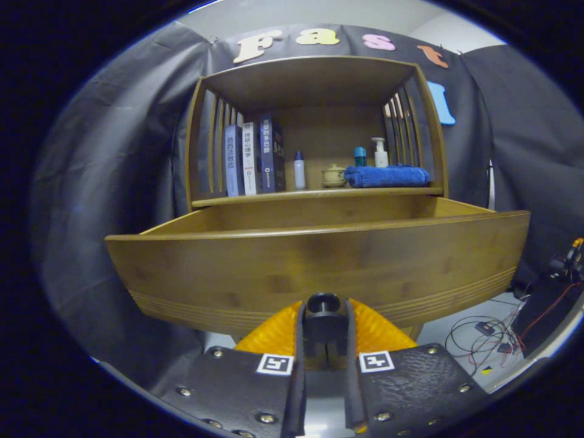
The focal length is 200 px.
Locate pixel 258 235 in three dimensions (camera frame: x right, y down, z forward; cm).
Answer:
(-2.8, 1.5, 16.4)

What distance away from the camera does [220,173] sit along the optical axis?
0.538 m

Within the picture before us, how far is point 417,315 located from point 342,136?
0.681 metres

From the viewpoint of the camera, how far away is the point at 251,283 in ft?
0.577

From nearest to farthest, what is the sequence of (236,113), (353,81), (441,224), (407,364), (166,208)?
(407,364), (441,224), (353,81), (236,113), (166,208)

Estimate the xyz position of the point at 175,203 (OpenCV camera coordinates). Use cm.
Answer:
(-51.4, -8.1, 76.4)

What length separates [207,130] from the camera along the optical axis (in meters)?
0.754

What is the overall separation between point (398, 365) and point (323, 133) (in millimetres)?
751

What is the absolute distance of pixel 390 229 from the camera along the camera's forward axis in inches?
5.97

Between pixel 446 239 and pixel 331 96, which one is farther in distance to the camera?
pixel 331 96

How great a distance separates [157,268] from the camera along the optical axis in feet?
0.617

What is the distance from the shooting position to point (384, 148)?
62.0 centimetres

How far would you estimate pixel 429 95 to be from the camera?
281mm

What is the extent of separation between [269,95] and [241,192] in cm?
37.8

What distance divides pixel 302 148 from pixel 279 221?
1.252 ft

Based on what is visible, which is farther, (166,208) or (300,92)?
(166,208)

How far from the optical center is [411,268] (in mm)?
158

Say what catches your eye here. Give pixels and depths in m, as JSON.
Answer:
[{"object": "counter", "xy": [321, 193], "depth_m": 0.369}]
